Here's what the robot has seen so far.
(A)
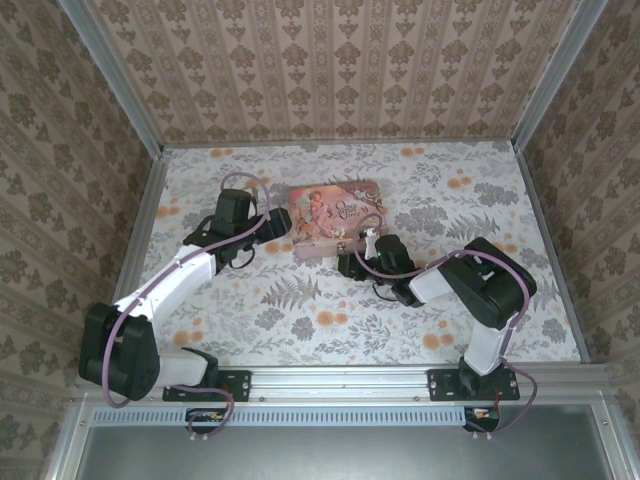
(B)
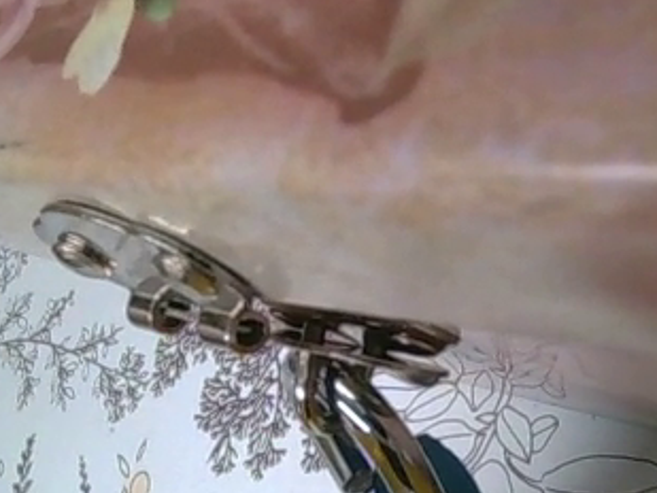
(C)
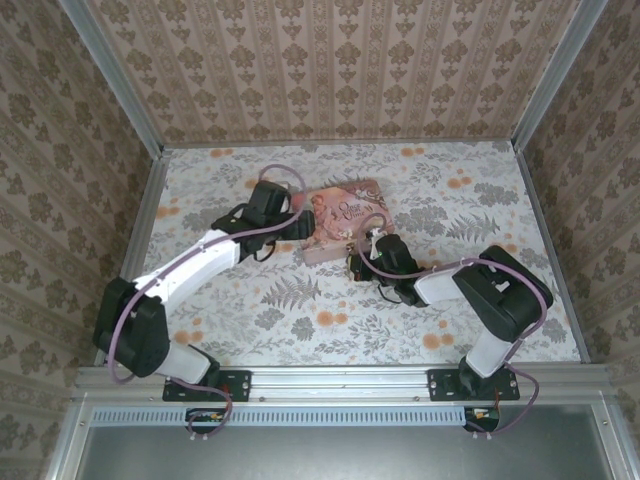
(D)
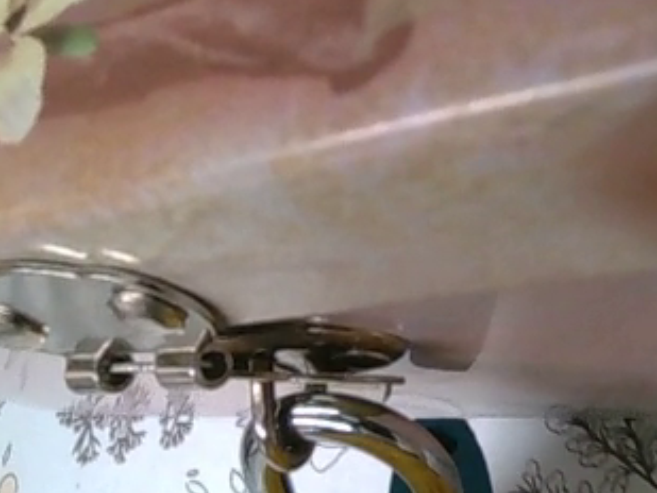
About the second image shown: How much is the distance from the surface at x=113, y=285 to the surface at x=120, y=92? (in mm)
173 mm
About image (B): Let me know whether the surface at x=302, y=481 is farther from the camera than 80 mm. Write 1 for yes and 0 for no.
1
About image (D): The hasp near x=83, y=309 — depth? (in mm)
72 mm
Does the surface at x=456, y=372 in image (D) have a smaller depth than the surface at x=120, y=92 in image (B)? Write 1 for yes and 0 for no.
0
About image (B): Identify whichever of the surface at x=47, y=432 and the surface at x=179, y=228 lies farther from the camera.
the surface at x=47, y=432
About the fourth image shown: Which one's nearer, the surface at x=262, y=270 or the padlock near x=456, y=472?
the surface at x=262, y=270
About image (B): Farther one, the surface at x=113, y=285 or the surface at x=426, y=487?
the surface at x=113, y=285
